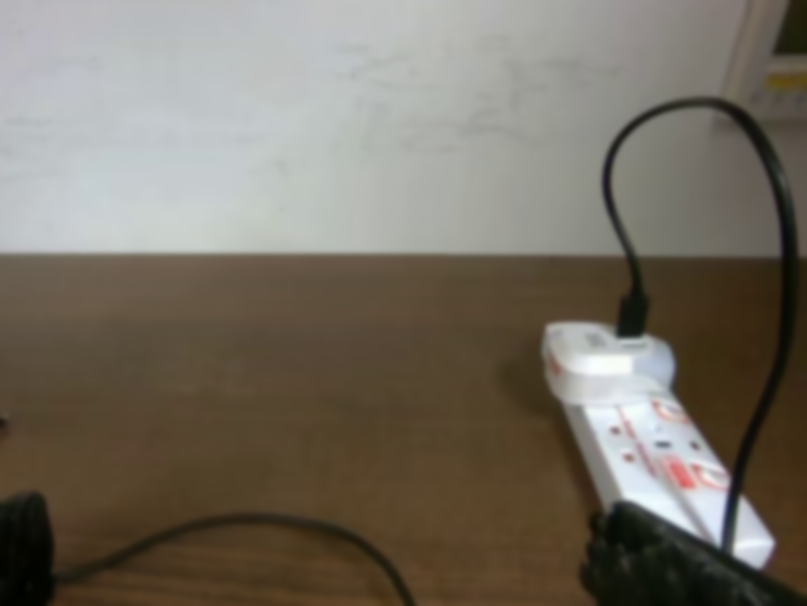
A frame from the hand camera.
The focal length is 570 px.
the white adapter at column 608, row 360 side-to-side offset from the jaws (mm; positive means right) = 165
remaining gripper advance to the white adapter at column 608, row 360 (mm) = 228
